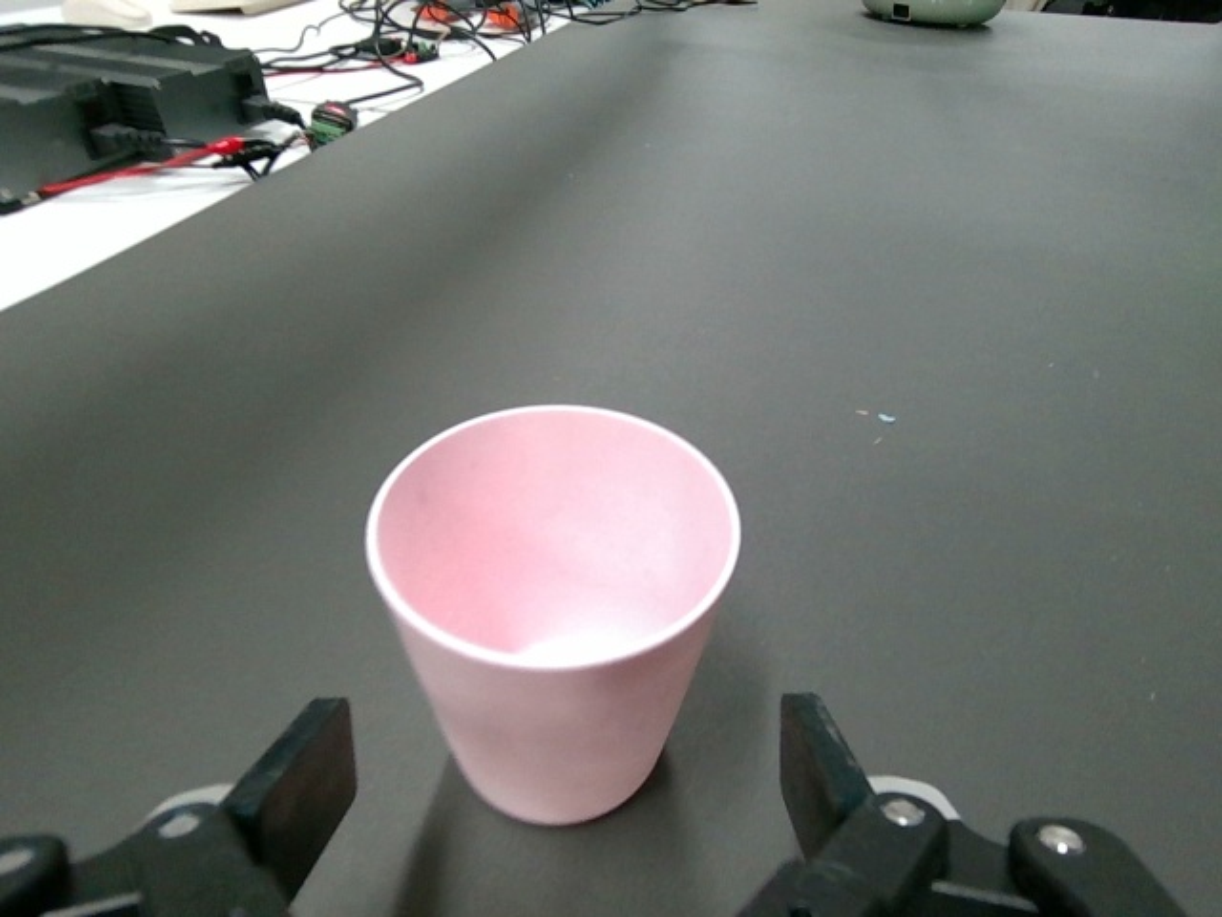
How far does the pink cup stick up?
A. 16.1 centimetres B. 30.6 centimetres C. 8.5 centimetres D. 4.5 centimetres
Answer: C. 8.5 centimetres
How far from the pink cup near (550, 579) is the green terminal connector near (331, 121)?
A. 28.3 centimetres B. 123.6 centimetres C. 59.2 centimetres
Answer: C. 59.2 centimetres
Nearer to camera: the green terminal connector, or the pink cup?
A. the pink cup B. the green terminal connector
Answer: A. the pink cup
